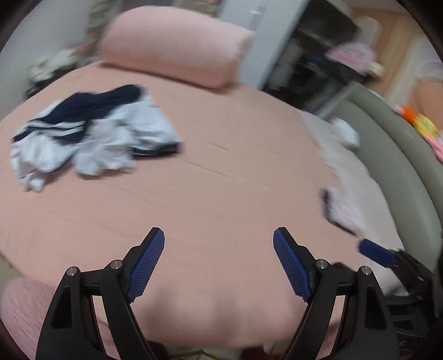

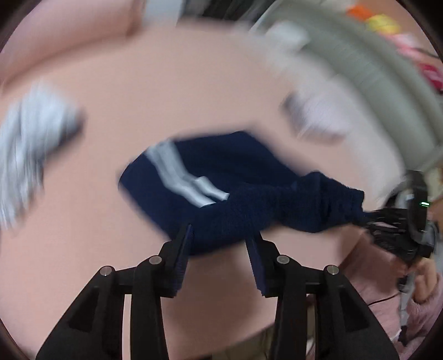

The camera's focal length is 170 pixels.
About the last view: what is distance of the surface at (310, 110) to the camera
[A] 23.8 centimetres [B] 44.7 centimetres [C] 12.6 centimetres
B
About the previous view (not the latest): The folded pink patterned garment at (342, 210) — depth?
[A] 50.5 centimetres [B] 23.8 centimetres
A
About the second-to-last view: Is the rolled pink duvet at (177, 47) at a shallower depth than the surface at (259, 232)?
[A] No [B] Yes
A
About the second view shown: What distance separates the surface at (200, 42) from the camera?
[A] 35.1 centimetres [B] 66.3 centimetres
B
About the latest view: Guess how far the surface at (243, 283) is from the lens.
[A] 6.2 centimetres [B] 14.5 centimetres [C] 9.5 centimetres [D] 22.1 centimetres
D
